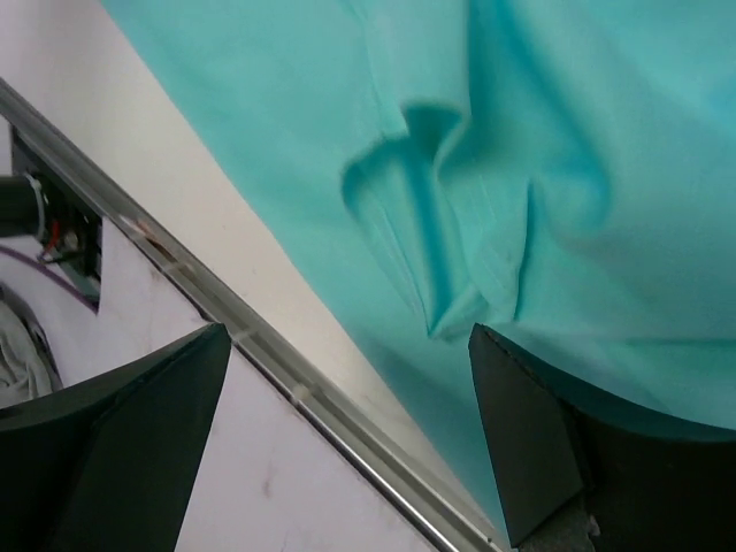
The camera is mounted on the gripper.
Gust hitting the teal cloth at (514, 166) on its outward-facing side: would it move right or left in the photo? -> Left.
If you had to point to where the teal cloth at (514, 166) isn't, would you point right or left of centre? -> Left.
